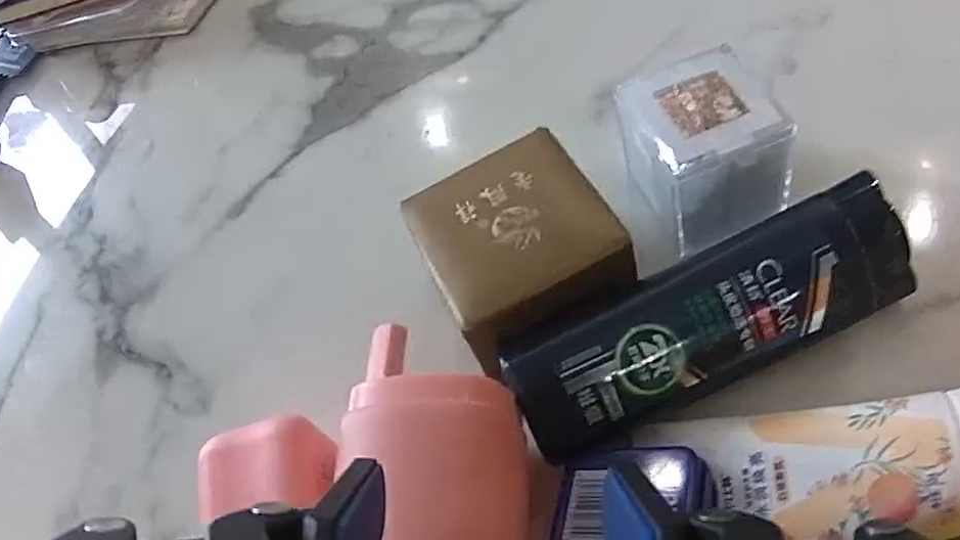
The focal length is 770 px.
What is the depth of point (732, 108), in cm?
23.0
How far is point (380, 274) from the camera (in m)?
0.286
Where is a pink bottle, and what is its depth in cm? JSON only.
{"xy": [436, 508], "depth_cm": 18.3}
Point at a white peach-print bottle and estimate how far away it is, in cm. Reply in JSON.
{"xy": [868, 457], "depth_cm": 18.6}
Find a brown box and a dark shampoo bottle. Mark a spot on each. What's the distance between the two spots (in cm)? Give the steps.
Brown box: pixel (515, 232), depth ~ 22.7 cm
Dark shampoo bottle: pixel (704, 324), depth ~ 21.1 cm
Difference in the image plane ~ 6.0 cm
Depth difference = 22.7 - 21.1 = 1.6 cm
Distance = sqrt(difference in the image plane**2 + depth difference**2) = sqrt(6.0**2 + 1.6**2) = 6.2 cm
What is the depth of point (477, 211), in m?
0.234
